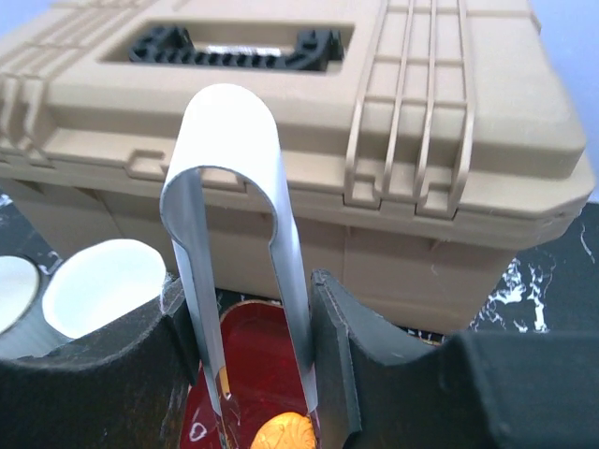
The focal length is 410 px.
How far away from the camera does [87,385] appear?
0.048 metres

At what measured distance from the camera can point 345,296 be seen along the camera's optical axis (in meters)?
0.111

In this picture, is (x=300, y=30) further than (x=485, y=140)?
Yes

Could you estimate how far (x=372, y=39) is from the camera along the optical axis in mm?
269

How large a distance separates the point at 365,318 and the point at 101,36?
12.34 inches

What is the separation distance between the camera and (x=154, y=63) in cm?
26.9

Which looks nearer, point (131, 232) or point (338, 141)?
point (338, 141)

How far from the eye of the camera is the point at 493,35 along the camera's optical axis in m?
0.272

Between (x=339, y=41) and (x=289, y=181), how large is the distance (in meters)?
0.126

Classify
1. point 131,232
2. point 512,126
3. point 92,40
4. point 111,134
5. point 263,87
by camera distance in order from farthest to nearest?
1. point 131,232
2. point 92,40
3. point 111,134
4. point 263,87
5. point 512,126

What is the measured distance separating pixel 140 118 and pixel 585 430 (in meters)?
0.258

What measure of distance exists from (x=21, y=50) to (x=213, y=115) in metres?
0.309

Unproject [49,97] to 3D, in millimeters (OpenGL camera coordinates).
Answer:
(-161, 82, -252)

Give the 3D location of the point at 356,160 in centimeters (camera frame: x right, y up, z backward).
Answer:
(3.0, 3.4, -21.9)

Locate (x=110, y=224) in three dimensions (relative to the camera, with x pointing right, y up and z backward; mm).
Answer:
(-160, 0, -336)

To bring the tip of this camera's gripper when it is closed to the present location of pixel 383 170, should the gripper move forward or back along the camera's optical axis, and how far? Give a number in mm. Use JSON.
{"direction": "forward", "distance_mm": 74}

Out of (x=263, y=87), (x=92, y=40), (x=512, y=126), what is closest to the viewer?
(x=512, y=126)

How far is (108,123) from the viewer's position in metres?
0.253

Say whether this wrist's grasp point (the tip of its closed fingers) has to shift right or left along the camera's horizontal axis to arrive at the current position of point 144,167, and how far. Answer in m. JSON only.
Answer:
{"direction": "left", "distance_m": 0.081}

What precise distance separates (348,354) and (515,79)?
21.9 cm

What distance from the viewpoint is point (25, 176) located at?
0.922 ft

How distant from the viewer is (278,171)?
0.264 feet

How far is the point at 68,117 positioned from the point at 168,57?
3.00 inches

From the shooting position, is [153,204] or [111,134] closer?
[111,134]

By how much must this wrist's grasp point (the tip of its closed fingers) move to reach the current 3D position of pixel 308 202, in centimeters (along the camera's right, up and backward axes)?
(2.0, 3.2, -8.7)

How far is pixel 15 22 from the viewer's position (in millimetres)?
517

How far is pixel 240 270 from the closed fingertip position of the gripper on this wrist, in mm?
199
